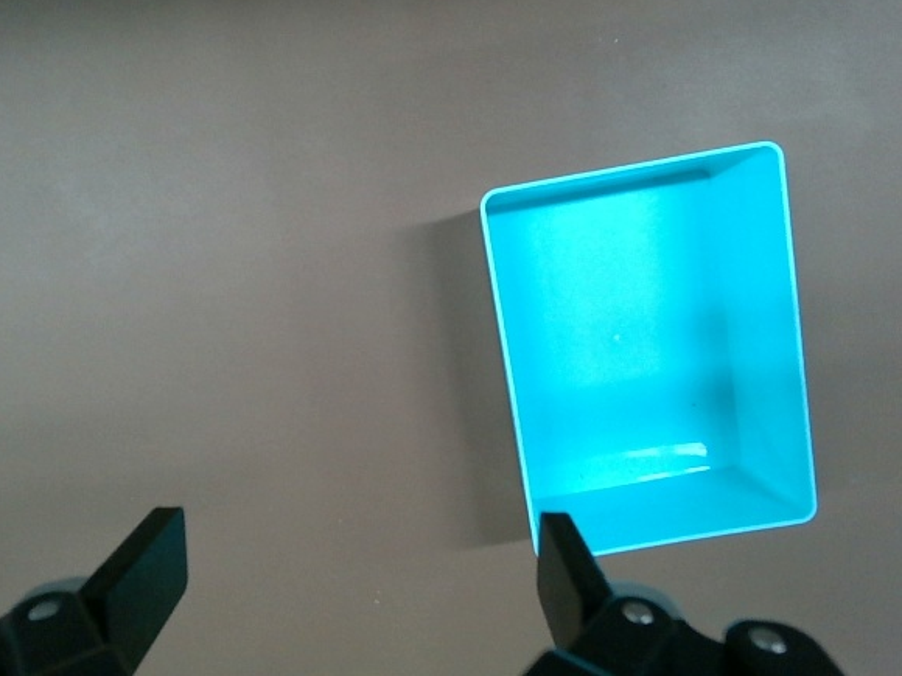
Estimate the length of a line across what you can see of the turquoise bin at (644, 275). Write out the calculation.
Physical span ≈ 25.0 cm
Edge pixels: (507, 376), (799, 329)
Span in the image = √((799 − 507)² + (376 − 329)²) = 296 px
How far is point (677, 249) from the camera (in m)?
0.57
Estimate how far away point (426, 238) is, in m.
0.57
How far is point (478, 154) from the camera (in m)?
0.56
